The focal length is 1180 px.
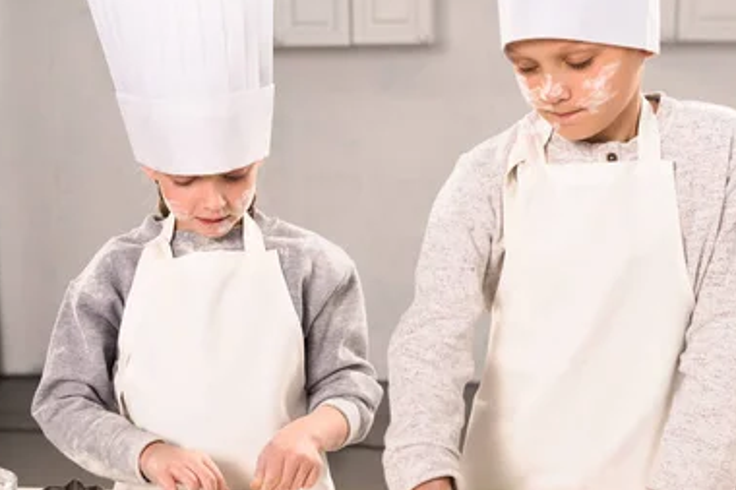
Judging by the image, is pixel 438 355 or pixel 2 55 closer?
pixel 438 355

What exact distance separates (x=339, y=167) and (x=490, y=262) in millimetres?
2596

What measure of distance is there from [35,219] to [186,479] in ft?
9.72

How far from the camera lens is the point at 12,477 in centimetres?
118

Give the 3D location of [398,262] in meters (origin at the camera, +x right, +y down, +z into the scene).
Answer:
(0.10, 0.06, 3.91)

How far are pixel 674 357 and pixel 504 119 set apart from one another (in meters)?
2.58

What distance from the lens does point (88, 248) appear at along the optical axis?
4.01 metres

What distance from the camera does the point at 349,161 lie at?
12.7 feet

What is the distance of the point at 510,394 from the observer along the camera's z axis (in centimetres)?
130

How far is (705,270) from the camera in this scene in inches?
48.0

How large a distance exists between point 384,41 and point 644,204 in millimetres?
2541

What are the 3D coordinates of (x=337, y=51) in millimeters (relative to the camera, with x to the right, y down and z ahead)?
(-96, -620, 3798)

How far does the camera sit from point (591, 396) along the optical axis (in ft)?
4.19

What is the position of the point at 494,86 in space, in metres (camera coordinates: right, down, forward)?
(0.40, -0.51, 3.76)

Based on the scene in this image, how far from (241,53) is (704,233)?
0.52 meters

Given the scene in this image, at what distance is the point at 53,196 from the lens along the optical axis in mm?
3974

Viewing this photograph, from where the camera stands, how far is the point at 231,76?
1.26 m

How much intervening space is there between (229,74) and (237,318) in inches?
11.2

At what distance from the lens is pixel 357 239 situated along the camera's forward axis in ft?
12.8

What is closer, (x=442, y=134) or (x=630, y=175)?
(x=630, y=175)

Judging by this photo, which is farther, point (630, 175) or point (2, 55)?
point (2, 55)
